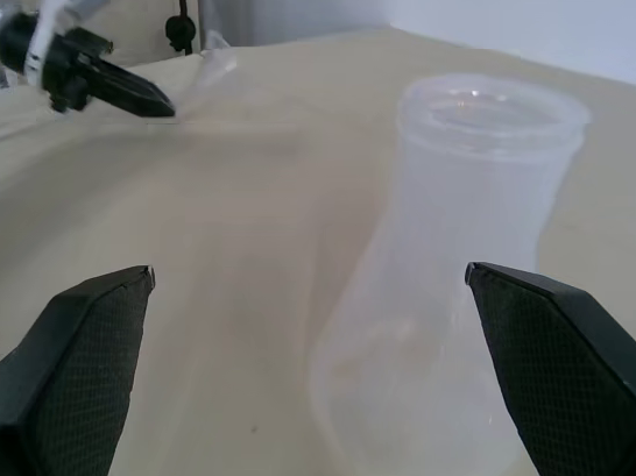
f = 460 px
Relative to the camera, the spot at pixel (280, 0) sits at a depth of ninety-three centimetres.
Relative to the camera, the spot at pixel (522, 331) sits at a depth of eight centimetres.
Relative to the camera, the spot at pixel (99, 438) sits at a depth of seven centimetres.
